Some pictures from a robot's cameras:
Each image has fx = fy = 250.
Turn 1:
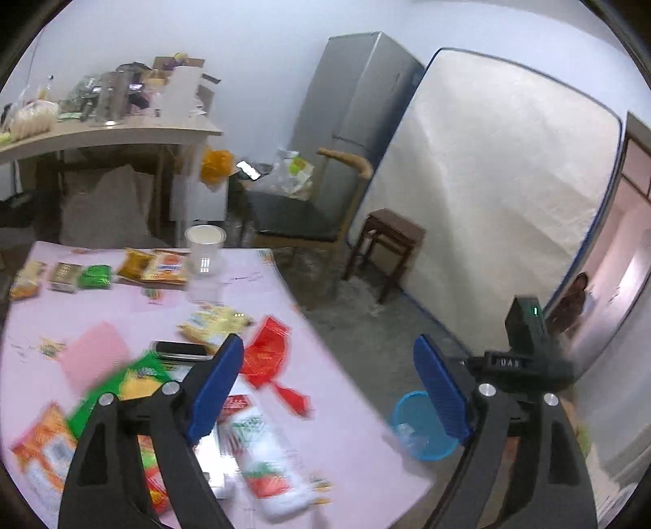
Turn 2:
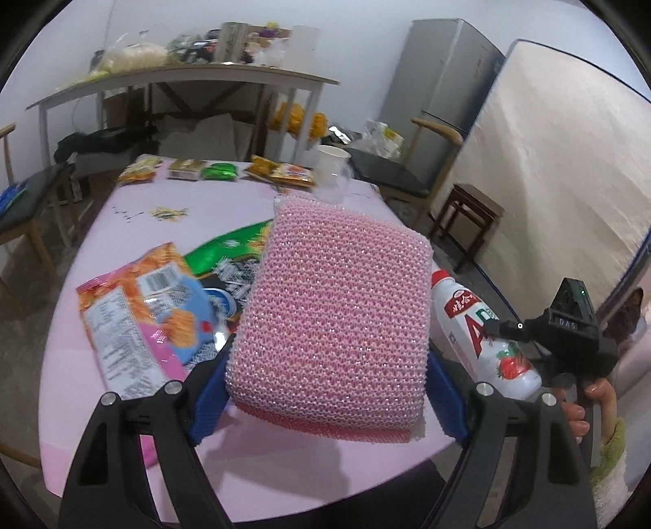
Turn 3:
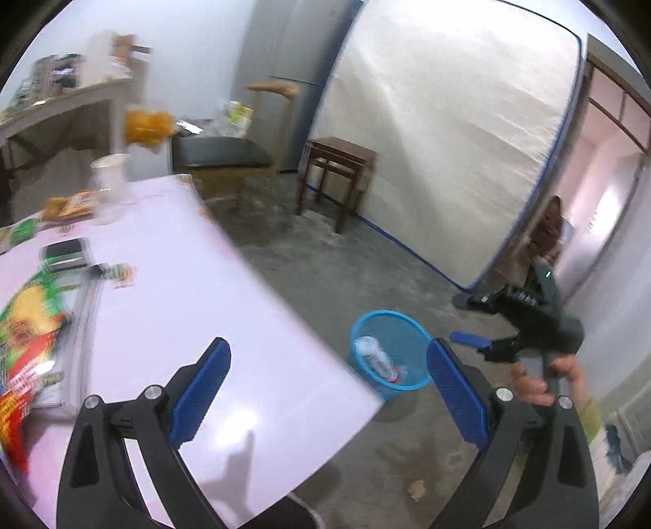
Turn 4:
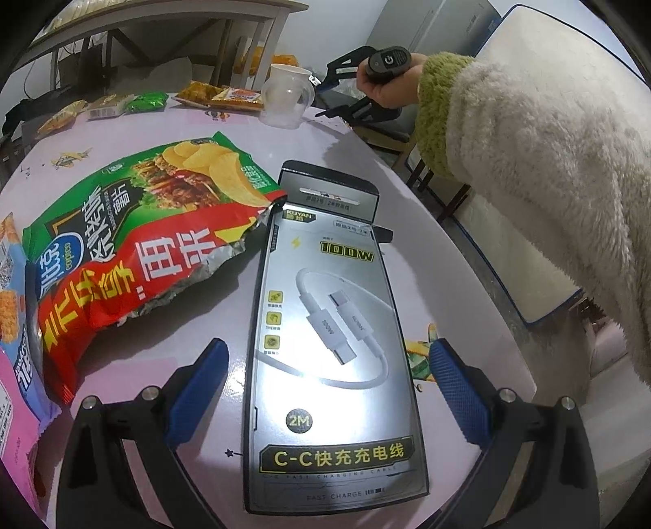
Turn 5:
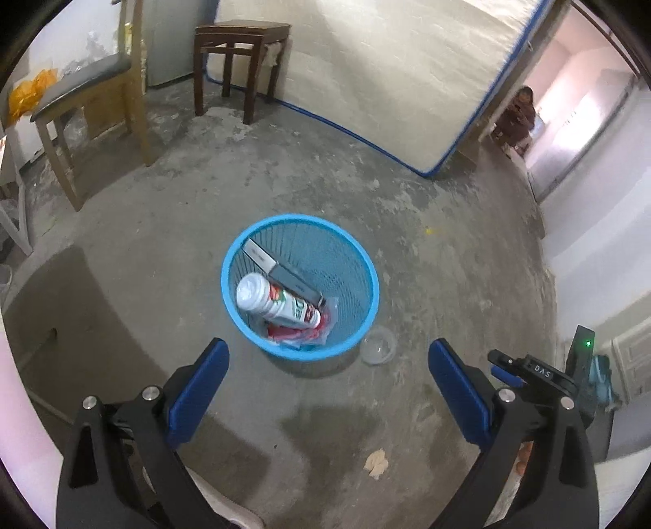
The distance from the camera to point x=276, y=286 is 39.0 centimetres.
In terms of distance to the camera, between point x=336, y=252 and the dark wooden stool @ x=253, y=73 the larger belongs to the dark wooden stool @ x=253, y=73.
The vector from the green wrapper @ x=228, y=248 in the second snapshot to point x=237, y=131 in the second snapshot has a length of 119.5 centimetres.
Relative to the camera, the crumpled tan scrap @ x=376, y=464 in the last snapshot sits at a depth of 43.1 centimetres.
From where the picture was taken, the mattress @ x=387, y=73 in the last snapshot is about 71.9 centimetres away.
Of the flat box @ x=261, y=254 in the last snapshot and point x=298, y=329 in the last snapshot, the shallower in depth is the flat box @ x=261, y=254 in the last snapshot.
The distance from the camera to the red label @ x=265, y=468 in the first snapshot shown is 18.0 centimetres.
